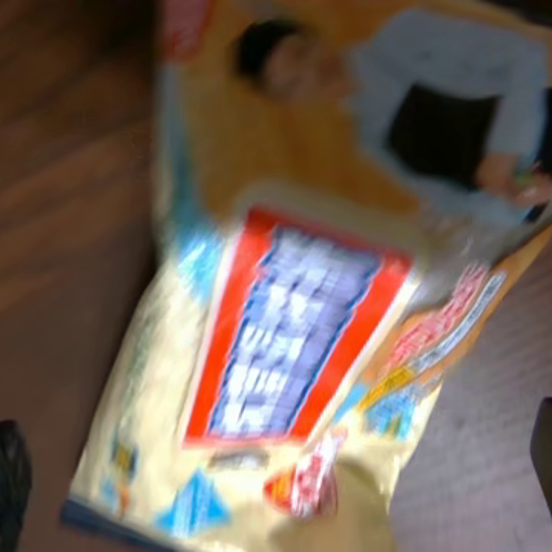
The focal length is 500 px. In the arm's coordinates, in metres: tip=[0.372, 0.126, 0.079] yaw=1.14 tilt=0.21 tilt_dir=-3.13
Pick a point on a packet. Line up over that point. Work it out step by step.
Packet: pixel (361, 186)
Spot straight below the gripper: (290, 308)
Gap right in the picture ≈ 0.018 m
Gap up in the picture ≈ 0.049 m
Picture right, in the arm's axes = (cos(yaw), sin(yaw)) = (cos(1.14), sin(1.14)) = (0.418, 0.909)
Picture up, in the arm's axes = (-sin(yaw), cos(yaw)) = (-0.909, 0.418)
Move = gap right × picture right + gap up × picture up = 0.018 × (0.418, 0.909) + 0.049 × (-0.909, 0.418) = (-0.037, 0.037) m
Goal = tip + move = (0.372, 0.126) + (-0.037, 0.037) = (0.335, 0.163) m
Length of the move = √((-0.037)² + 0.037²) = 0.052 m
Lined up before the move (within 0.02 m)? 0.052 ≥ 0.02, so no
